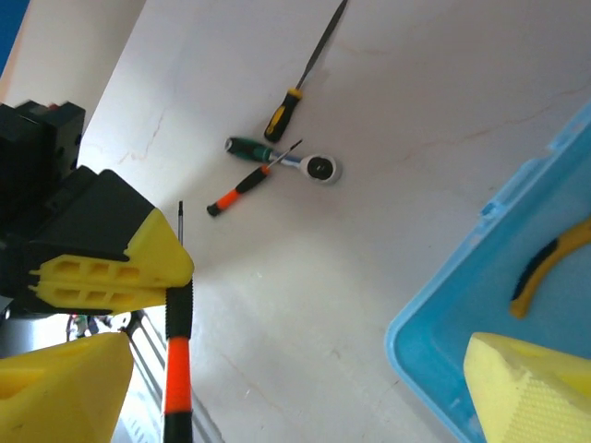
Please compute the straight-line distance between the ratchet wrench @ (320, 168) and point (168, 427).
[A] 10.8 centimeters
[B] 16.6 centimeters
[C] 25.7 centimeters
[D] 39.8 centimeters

C

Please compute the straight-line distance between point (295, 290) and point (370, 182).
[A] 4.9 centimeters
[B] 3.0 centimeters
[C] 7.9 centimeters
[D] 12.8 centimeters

D

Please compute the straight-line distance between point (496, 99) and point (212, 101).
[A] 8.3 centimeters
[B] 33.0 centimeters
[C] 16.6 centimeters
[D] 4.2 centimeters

B

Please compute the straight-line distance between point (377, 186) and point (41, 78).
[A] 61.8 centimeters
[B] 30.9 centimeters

A

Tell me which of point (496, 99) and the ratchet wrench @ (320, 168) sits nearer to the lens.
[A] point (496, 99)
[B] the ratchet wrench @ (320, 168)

A

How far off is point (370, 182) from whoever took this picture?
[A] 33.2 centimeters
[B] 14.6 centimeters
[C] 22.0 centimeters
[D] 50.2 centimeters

A

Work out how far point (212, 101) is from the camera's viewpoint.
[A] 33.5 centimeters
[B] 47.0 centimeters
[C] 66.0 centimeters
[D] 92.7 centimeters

B

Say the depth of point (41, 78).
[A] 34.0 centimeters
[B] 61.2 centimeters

B

